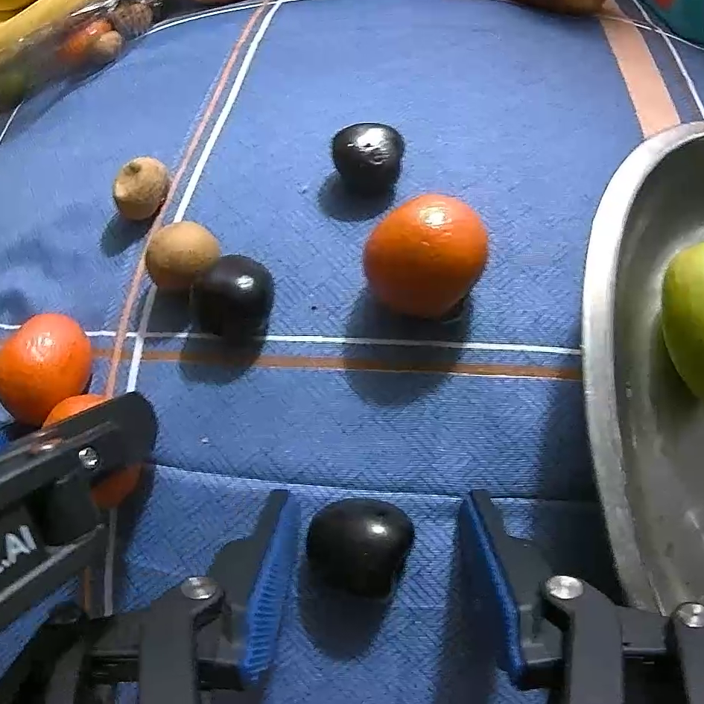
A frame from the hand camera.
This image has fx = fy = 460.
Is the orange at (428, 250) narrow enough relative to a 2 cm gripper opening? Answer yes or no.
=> no
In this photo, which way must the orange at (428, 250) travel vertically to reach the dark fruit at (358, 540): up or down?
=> down
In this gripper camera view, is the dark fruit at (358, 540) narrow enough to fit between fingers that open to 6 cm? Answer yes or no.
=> yes
